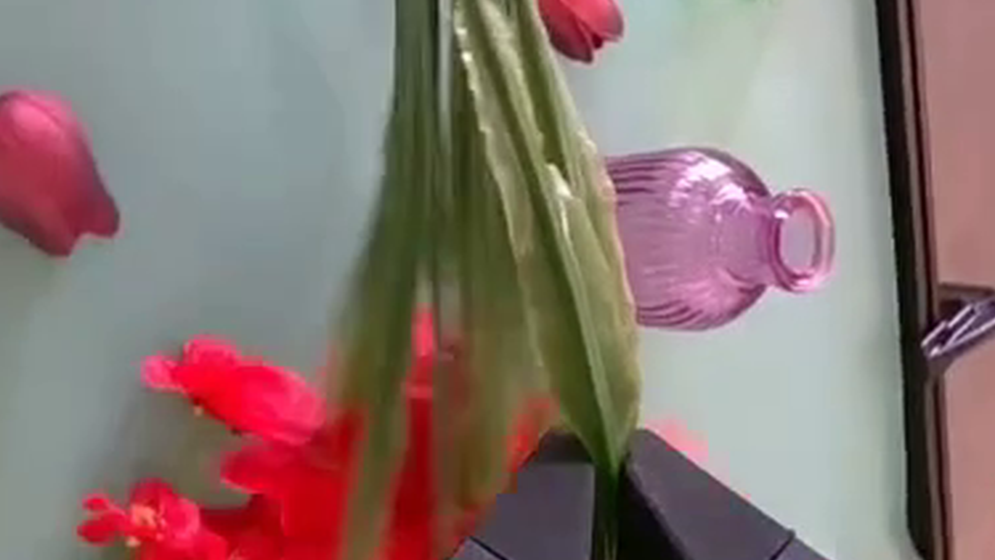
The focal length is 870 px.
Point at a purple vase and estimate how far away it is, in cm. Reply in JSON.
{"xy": [725, 240], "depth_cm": 26.4}
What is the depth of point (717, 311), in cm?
27.7
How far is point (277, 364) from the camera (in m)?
0.298
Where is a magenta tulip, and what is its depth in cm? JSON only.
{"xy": [17, 160], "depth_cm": 23.1}
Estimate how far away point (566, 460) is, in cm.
9.4
